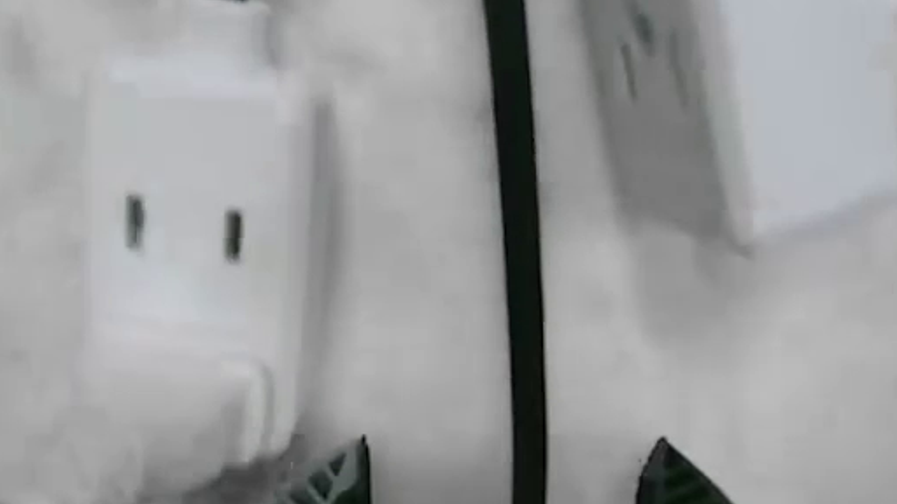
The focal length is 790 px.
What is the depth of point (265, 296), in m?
0.114
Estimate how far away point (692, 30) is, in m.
0.084
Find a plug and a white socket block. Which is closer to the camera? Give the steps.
Plug: at (204, 233), depth ≈ 11.1 cm
White socket block: at (738, 16), depth ≈ 8.2 cm
Depths: 8.2 < 11.1
Closer to the camera: white socket block
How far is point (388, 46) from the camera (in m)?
0.113
